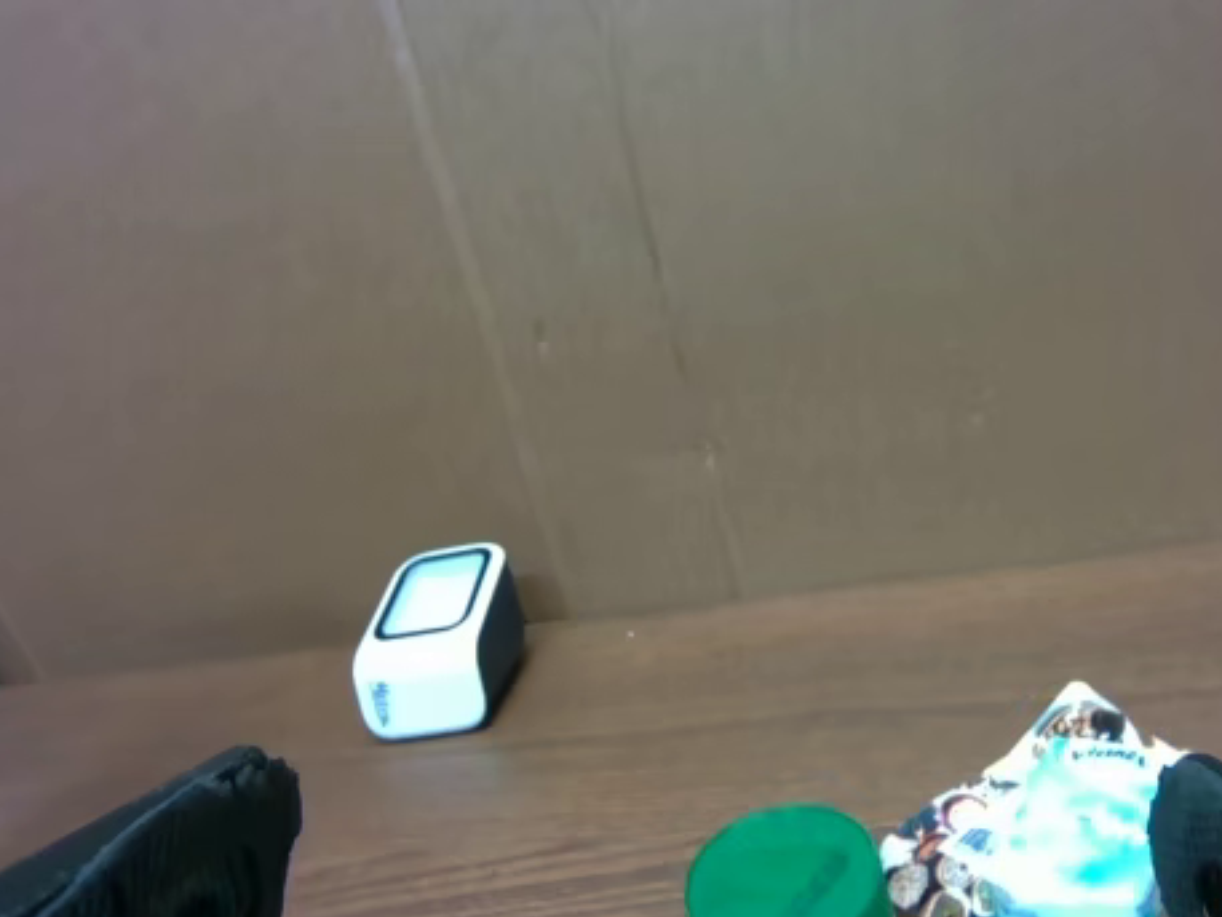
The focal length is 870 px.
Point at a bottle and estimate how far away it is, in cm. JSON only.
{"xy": [787, 899], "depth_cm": 26.7}
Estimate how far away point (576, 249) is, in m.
0.605
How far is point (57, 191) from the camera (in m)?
0.671
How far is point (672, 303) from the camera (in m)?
0.605
